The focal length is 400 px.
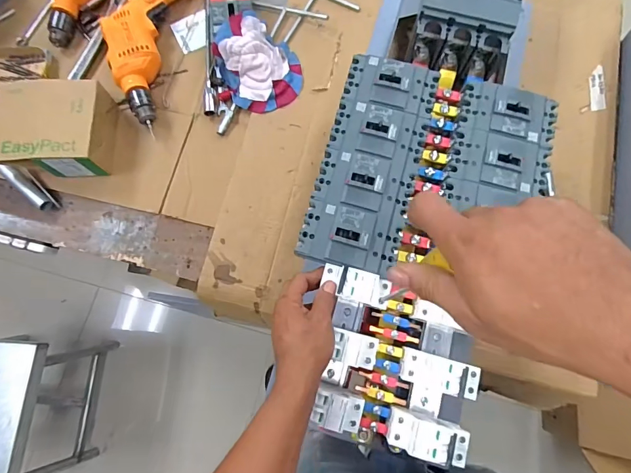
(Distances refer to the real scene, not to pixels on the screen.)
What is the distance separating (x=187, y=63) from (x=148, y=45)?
0.075 m

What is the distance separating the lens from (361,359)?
0.479m

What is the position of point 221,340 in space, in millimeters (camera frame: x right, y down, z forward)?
(-277, 302, 1192)

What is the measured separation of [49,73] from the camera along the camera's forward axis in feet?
2.405

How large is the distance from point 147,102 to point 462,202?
54.6 cm

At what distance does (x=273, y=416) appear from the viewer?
383 mm

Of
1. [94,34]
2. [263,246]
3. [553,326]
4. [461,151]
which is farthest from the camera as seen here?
[94,34]

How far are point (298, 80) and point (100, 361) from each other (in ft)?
3.472

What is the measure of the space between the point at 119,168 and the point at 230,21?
0.324 meters

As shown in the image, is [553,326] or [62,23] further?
[62,23]

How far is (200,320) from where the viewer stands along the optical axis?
1204mm

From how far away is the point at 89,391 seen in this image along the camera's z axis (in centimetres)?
123.0

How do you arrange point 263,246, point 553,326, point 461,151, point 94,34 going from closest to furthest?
point 553,326
point 461,151
point 263,246
point 94,34

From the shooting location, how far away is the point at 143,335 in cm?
135.0

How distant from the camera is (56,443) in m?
1.225

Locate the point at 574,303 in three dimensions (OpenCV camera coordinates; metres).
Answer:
(0.128, 0.032, 0.200)

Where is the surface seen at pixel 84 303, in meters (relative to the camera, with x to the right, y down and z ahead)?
(-0.769, 0.218, 1.341)

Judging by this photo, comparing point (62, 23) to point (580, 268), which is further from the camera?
point (62, 23)

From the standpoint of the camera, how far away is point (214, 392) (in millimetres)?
1186

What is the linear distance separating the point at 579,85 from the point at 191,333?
1148 millimetres

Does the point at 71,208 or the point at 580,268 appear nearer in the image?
the point at 580,268

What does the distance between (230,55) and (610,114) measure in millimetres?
679

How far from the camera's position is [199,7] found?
75.6 centimetres
